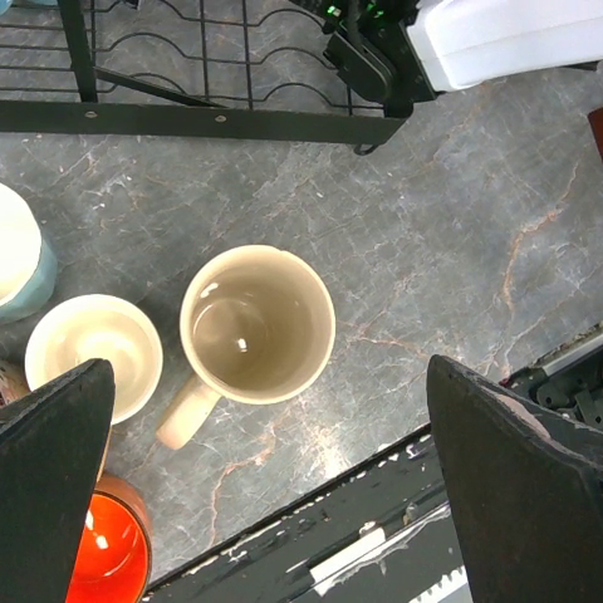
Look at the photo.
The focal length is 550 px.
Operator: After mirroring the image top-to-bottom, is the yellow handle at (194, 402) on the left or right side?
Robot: left
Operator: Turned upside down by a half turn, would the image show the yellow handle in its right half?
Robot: yes
